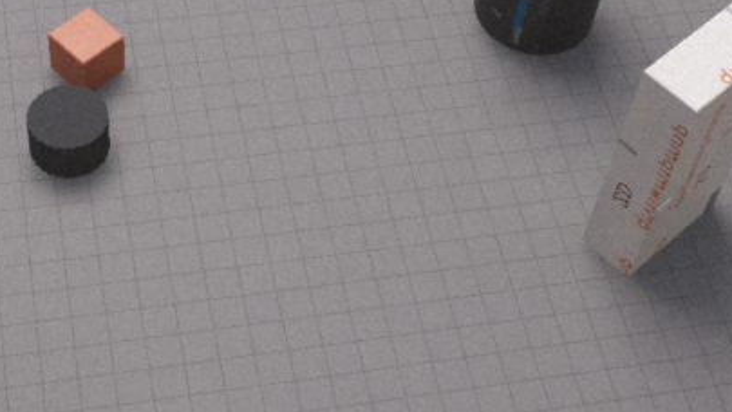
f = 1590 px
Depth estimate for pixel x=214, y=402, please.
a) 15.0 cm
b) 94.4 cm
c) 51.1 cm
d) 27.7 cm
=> b
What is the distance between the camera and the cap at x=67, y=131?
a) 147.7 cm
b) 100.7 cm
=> b
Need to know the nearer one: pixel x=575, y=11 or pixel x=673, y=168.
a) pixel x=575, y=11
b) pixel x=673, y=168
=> b
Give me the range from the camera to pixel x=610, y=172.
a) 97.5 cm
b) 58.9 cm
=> a
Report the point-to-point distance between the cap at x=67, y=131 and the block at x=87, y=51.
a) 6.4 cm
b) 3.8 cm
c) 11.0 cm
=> a
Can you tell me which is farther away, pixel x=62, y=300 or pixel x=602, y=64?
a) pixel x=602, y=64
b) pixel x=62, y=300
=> a
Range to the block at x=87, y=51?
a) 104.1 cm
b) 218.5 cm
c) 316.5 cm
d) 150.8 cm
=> a
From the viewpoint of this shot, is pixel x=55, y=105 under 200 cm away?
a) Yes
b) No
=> a
